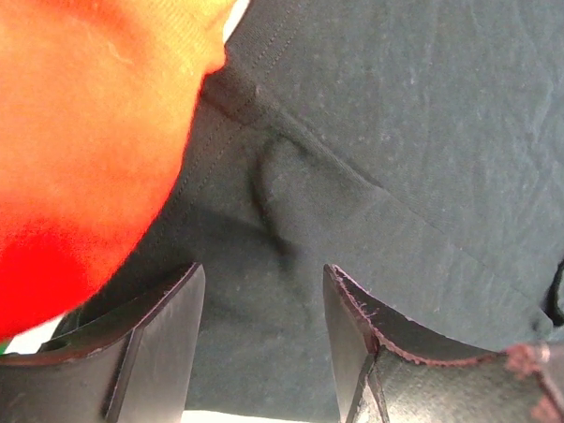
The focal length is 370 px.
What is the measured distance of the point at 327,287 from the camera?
13.3 centimetres

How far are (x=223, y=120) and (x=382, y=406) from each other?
110 millimetres

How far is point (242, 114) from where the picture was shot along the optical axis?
0.468 ft

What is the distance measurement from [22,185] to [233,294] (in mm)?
115

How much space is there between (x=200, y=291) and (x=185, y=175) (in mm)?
45

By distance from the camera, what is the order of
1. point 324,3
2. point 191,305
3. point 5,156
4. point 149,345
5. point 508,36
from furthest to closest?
1. point 508,36
2. point 324,3
3. point 191,305
4. point 149,345
5. point 5,156

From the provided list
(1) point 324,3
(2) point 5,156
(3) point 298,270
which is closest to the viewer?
(2) point 5,156

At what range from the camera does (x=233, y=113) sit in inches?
5.54

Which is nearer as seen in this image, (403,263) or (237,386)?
(237,386)

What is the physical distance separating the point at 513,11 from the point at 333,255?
0.18 m

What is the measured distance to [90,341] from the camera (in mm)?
73

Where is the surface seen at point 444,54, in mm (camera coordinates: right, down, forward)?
(86, -83, 191)

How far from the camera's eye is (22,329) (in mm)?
67

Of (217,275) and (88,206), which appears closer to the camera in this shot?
(88,206)

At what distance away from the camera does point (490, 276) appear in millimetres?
285

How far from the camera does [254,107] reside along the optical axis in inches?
5.69

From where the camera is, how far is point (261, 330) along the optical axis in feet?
0.59

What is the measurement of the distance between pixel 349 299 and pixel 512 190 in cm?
22.7

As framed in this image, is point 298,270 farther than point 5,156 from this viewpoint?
Yes

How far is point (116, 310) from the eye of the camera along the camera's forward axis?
0.09 m

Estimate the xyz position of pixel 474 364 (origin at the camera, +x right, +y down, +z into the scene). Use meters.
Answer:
(0.022, 0.017, 0.041)

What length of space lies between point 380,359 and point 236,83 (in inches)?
4.34

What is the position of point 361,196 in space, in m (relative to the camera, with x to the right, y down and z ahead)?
(0.041, -0.008, 0.188)
